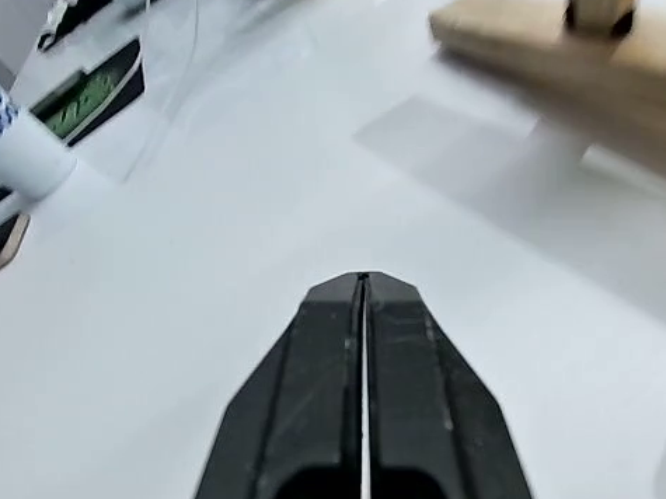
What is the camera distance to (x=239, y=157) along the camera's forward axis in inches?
12.20

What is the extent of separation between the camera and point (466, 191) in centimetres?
18.7

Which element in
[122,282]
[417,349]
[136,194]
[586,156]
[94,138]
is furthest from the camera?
[94,138]

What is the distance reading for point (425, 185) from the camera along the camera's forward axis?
0.202m

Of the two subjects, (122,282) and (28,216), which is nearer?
(122,282)

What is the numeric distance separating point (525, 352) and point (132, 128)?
1.518ft

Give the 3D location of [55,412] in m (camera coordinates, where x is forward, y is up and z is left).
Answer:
(0.244, -0.091, 0.153)

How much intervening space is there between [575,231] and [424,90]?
0.445 ft

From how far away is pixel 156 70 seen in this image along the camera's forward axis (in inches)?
21.79

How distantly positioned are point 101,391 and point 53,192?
32.0 centimetres

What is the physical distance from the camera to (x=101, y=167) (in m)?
0.440

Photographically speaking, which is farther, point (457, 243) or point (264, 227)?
point (264, 227)

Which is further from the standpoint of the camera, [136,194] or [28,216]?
[28,216]

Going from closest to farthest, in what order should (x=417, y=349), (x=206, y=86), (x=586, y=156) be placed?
(x=417, y=349) < (x=586, y=156) < (x=206, y=86)

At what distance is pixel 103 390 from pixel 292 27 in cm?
35.1

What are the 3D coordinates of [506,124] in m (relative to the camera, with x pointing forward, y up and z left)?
(0.199, 0.060, -0.083)

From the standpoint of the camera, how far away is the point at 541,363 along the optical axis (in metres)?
0.130

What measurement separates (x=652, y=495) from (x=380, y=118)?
8.39 inches

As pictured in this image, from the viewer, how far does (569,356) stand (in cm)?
12.8

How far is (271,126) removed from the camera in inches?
12.38

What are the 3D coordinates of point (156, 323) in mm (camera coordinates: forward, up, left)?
(245, -42, 99)

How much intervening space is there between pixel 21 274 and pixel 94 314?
5.92 inches

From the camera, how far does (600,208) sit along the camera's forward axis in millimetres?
151
